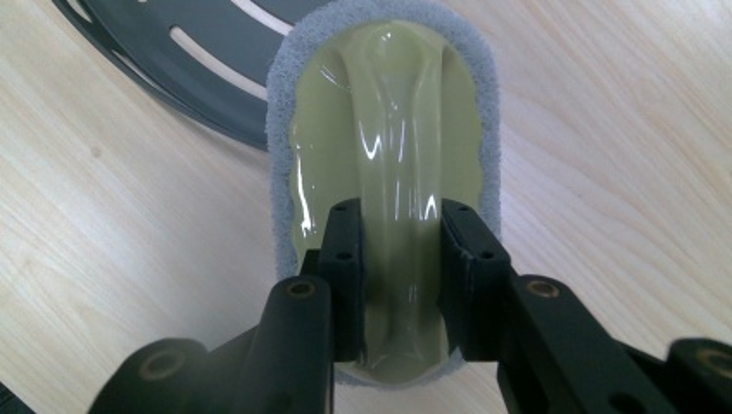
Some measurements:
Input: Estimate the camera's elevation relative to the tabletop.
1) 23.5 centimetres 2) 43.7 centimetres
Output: 1) 23.5 centimetres
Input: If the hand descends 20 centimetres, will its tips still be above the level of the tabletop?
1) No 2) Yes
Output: 1) No
